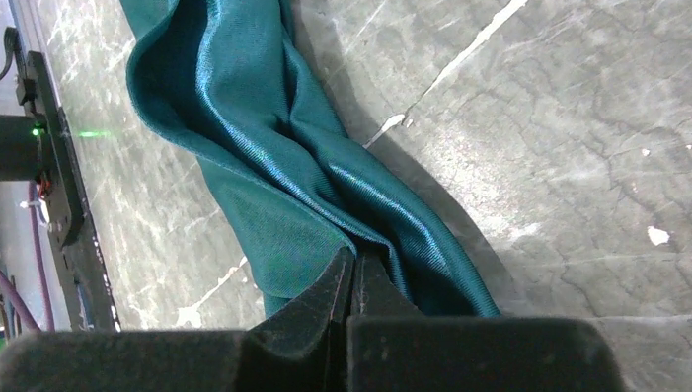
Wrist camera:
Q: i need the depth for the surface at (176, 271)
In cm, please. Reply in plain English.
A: From the viewpoint of this photo, the surface at (176, 271) is 27.4 cm away.
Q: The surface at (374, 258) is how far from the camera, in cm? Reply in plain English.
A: From the viewpoint of this photo, the surface at (374, 258) is 13.3 cm away.
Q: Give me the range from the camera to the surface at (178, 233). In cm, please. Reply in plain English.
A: From the lens, the surface at (178, 233) is about 26.9 cm away.
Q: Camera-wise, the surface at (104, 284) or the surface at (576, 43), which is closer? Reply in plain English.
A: Of the surface at (104, 284) and the surface at (576, 43), the one in front from the camera's view is the surface at (576, 43).
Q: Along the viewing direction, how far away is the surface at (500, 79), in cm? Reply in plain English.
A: Along the camera's viewing axis, the surface at (500, 79) is 11.8 cm out.
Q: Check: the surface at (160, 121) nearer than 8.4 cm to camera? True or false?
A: False
